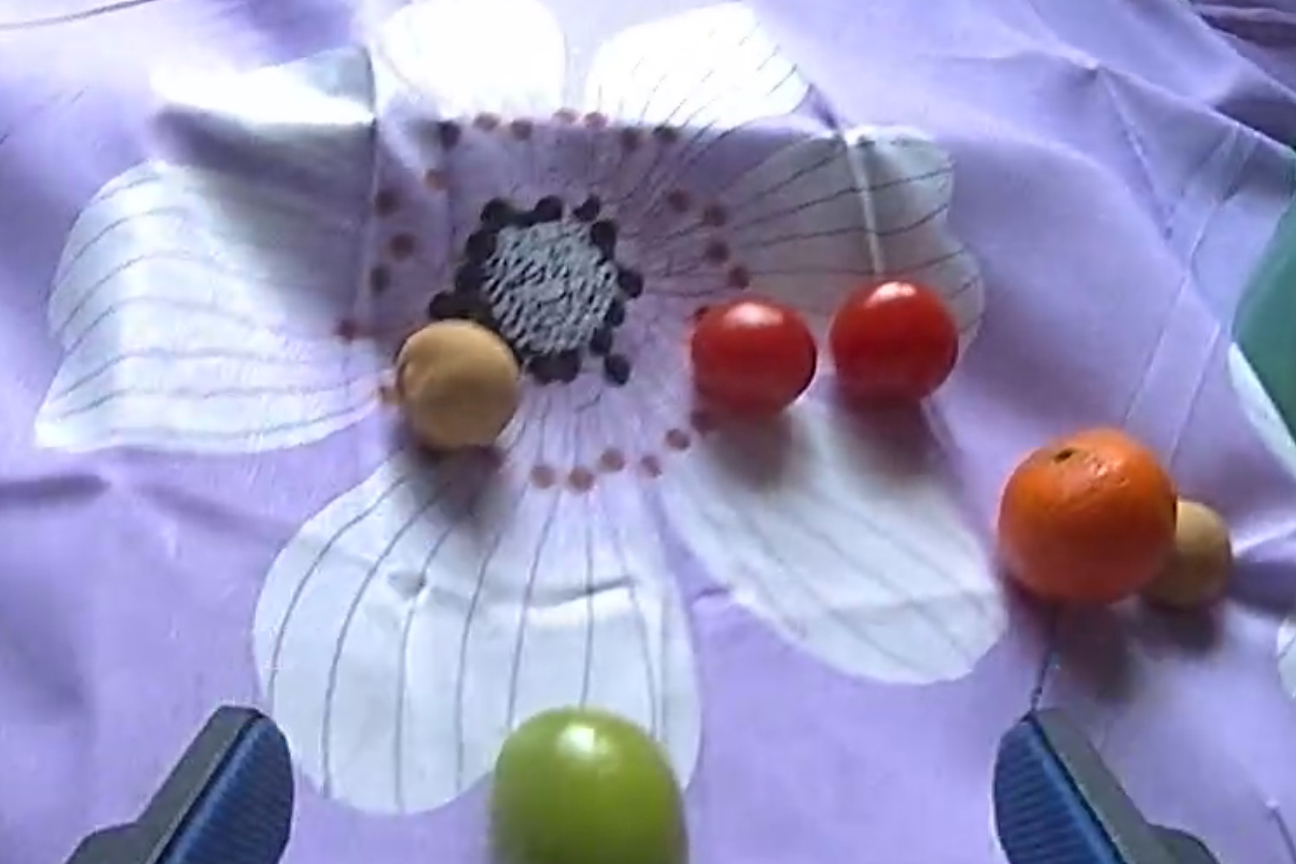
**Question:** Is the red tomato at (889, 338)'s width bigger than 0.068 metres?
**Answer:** Nope

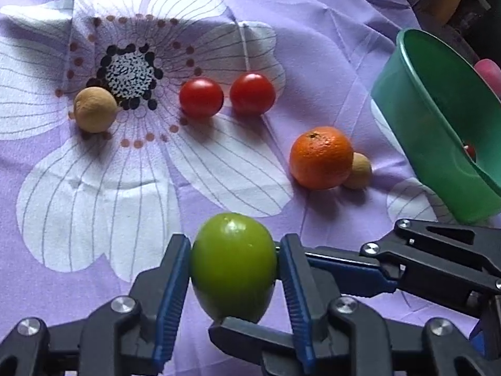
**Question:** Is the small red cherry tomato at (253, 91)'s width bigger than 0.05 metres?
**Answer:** Nope

